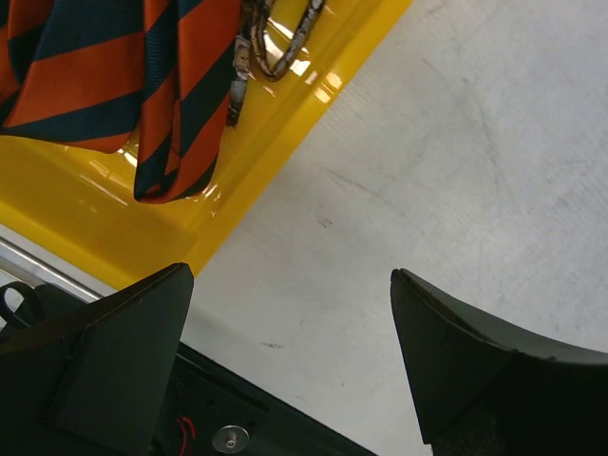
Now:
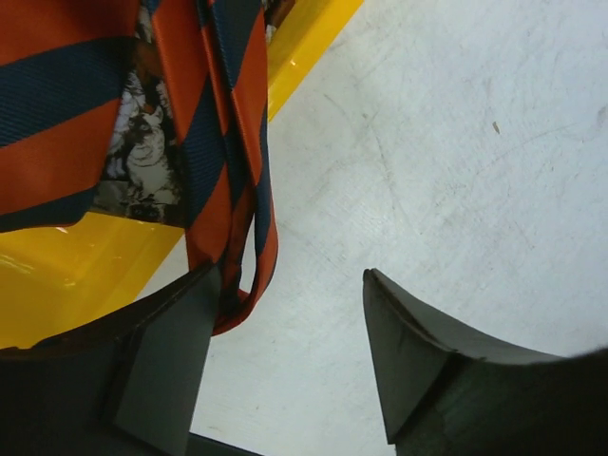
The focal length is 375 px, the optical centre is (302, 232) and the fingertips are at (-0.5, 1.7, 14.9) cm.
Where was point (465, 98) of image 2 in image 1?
[587, 58]
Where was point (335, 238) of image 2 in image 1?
[430, 211]
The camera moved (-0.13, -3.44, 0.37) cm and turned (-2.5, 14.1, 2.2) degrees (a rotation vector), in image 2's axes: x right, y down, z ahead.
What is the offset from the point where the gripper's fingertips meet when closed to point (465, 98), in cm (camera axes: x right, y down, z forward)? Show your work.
In image 1: (587, 58)
Lens distortion: small
Corrected for the turn = (587, 58) rotated by (2.5, -14.1, -2.2) degrees = (460, 55)
Shift in y = 55 - 98 = -43 px
Pixels from centre = 55 - 232 = -177 px
Depth = (focal length × move down - pixels from centre × move ahead) / shift = (375 × (-3.44) - (-177) × 0.37) / (-43) = (-1290 - (-65.49)) / (-43) = -1224.51 / (-43) = 28.5 cm
Right of the camera ≈ 12.6 cm
Down from the camera ≈ -10.3 cm
From the fingertips = (right, down, depth) - fingertips = (12.6, -10.3, 28.5) - (-0.5, 1.7, 14.9) = (13.1, -12.0, 13.6) cm
Between the fingers? no
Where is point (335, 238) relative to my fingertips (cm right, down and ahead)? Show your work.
In image 1: (430, 211)
Lens distortion: small
Corrected for the turn = (430, 211) rotated by (2.5, -14.1, -2.2) degrees = (332, 193)
Shift in y = 193 - 238 = -45 px
Pixels from centre = 193 - 232 = -39 px
Depth = (focal length × move down - pixels from centre × move ahead) / shift = (375 × (-3.44) - (-39) × 0.37) / (-45) = (-1290 - (-14.43)) / (-45) = -1275.57 / (-45) = 28.3 cm
Right of the camera = (x - centre x) × depth / focal length = (335 - 302) × 28.3 / 375 = 2.5 cm
Down from the camera = (y - centre y) × depth / focal length = (238 - 232) × 28.3 / 375 = 0.5 cm
From the fingertips = (right, down, depth) - fingertips = (2.5, 0.5, 28.3) - (-0.5, 1.7, 14.9) = (3.0, -1.2, 13.4) cm
Between the fingers? no
